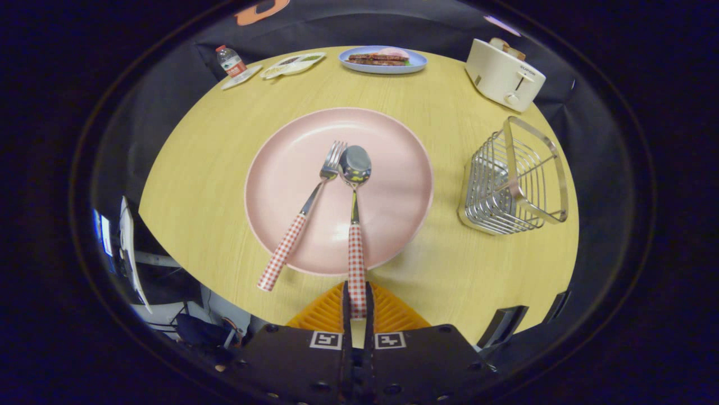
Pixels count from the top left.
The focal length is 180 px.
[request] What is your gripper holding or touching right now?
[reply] The spoon's checked handle.
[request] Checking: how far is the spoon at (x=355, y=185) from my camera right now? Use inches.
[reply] ~7.5 in.
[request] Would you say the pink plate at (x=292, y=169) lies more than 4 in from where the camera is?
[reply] Yes.
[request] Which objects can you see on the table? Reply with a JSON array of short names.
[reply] ["pink plate", "fork", "spoon", "wire basket", "toaster", "bottle with red cap", "blue plate with food", "white dishes"]
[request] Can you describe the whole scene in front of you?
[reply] I'm looking down at a light wooden table with a large pink plate near the middle, and a fork and spoon with red-and-white checked handles lie over it. A metal wire basket with a handle and a white toaster are on the right, while a bottle with a red cap and some dishes sit toward the far side. Dark fabric surrounds much of the table.
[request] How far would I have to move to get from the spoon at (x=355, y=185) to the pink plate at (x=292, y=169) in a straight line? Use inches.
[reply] ~3.2 in.
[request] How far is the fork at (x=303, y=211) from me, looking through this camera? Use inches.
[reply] ~6.9 in.
